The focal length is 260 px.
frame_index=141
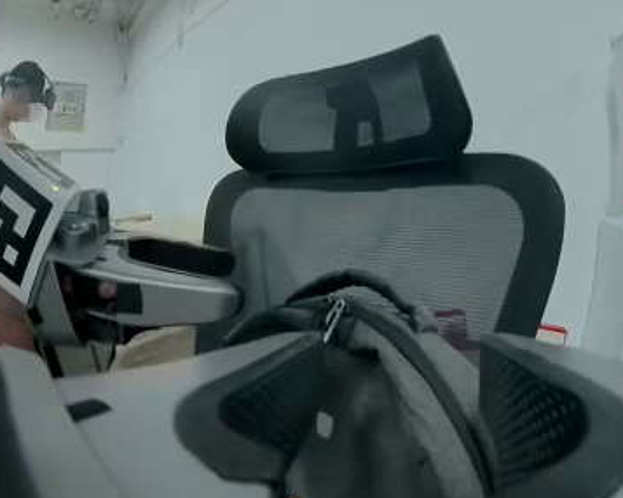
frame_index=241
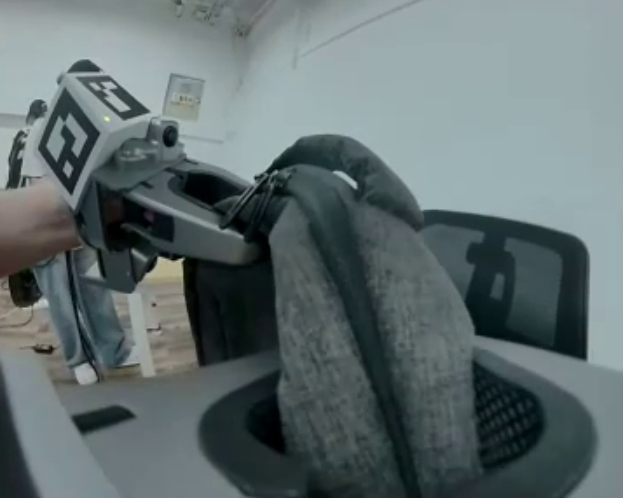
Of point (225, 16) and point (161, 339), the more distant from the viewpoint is point (225, 16).
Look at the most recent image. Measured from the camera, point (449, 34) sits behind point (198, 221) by 0.577 m.
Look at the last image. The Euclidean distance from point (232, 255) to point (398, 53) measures 1.292 m.
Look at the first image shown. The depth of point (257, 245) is 0.422 m.
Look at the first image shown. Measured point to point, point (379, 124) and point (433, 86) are 0.081 m apart.
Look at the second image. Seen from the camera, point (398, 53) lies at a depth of 0.985 m.
